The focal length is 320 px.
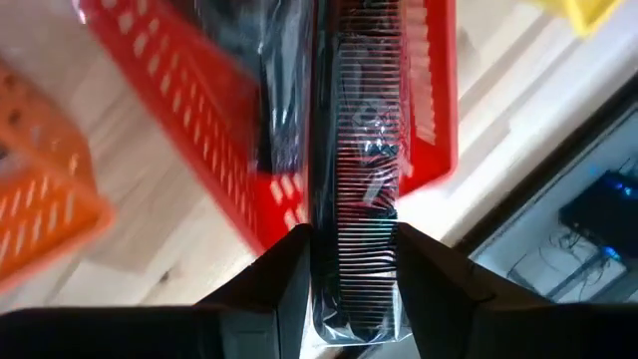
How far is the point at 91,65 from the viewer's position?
0.145m

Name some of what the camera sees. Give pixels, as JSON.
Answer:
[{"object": "clear-wrapped dark comb", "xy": [358, 199]}]

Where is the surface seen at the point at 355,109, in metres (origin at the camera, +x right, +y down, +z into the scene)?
(0.008, -0.020, 0.090)

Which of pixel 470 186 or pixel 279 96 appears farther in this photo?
pixel 470 186

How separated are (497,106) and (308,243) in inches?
8.85

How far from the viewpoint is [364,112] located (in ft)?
0.295

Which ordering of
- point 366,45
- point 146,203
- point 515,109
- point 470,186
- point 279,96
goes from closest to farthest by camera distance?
point 366,45 < point 279,96 < point 146,203 < point 515,109 < point 470,186

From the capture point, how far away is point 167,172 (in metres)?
0.180

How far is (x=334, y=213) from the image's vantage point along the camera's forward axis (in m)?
0.092

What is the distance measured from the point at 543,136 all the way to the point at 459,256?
11.11 inches

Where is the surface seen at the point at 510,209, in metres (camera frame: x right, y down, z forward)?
(0.200, 0.032, 0.347)

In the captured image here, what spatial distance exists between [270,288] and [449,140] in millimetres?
152

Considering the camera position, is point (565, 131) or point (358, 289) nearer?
point (358, 289)

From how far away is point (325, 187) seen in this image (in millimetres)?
92

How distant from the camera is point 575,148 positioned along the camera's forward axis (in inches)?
12.90

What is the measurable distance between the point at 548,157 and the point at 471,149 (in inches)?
4.47

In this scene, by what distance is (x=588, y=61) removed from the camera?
0.862 feet

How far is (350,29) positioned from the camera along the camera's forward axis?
0.087 meters
